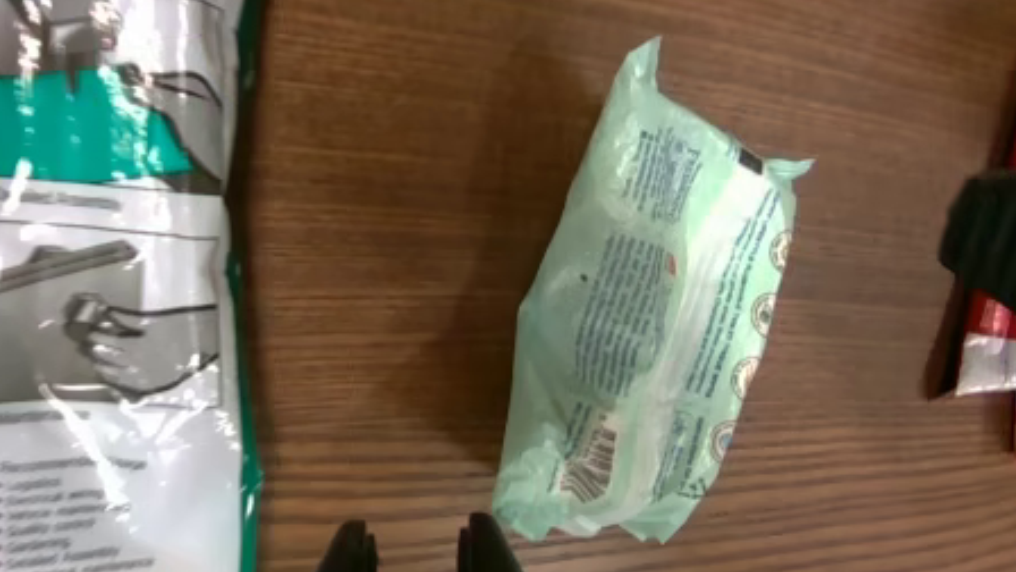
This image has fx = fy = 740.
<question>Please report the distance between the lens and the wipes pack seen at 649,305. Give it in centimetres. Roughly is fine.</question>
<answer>19</answer>
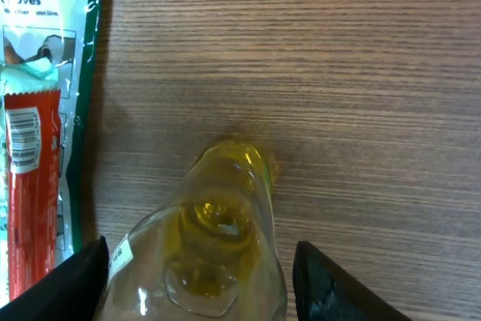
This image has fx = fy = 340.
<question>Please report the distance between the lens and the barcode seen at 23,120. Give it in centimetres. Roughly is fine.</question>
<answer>16</answer>
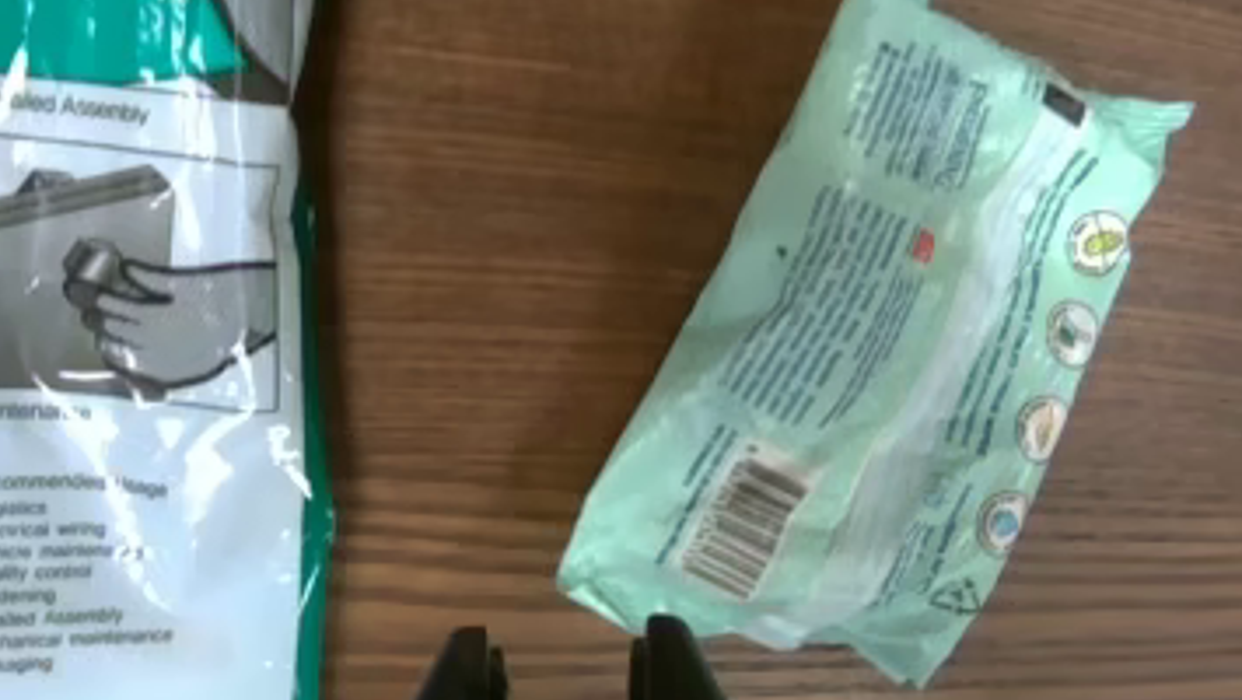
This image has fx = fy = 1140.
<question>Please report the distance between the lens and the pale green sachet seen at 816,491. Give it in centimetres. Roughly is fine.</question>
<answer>20</answer>
